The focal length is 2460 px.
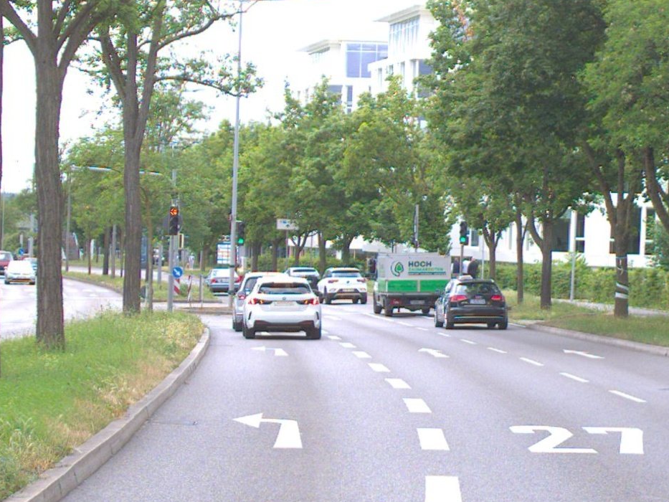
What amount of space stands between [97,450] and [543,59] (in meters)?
38.8

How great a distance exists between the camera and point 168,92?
57.1m

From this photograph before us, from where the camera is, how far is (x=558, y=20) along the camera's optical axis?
56978mm

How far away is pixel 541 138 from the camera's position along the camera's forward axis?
58766mm

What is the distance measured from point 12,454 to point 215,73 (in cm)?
4202

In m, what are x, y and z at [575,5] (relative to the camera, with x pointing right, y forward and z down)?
(5.46, 55.85, -5.54)

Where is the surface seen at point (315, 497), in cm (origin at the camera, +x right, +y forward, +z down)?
(-13, 1674, 167)

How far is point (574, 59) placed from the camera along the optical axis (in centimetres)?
5695

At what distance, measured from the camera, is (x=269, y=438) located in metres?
22.8

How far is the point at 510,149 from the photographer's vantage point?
230ft

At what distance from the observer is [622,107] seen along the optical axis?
56.1 m

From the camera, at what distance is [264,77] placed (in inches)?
2271

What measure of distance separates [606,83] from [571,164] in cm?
799

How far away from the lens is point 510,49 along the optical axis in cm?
6889

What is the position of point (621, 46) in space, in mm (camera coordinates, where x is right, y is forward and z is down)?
(6869, 58836, -4874)

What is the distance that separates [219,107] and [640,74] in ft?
64.8
